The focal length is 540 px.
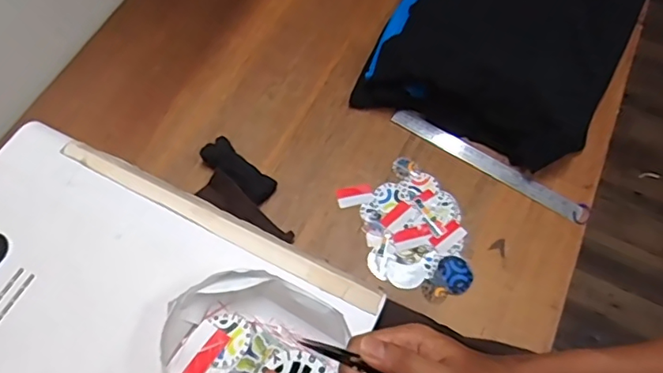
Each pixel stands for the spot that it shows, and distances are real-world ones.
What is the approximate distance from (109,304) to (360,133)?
47.0 cm

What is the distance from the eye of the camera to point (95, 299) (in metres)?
0.59

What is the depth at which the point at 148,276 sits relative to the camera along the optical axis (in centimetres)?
60.2

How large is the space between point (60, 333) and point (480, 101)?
2.132ft

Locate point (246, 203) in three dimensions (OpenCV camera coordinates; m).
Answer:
(-0.130, 0.026, 0.820)

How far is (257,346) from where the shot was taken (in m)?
0.55

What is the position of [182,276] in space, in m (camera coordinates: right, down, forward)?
(-0.166, 0.101, 0.604)

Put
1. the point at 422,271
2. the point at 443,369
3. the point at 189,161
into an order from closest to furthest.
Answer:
the point at 443,369 → the point at 422,271 → the point at 189,161

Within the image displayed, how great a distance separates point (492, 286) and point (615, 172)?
1219 mm

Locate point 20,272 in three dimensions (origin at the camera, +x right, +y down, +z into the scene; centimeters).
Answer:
(-34.4, 9.5, 59.8)

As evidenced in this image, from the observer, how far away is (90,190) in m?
0.64

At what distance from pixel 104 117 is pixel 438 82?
0.54 meters

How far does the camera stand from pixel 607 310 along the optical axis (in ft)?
5.08

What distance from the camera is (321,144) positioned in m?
0.87

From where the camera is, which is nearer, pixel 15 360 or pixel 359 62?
pixel 15 360

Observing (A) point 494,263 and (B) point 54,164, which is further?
(A) point 494,263

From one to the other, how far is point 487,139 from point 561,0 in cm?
41.0

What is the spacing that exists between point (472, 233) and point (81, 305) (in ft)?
1.75

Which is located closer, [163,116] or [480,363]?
[480,363]

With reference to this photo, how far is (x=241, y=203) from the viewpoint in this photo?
822 millimetres

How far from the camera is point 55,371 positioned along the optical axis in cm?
55.4

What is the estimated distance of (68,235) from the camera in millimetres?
614

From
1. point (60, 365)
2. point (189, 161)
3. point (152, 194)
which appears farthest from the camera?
point (189, 161)
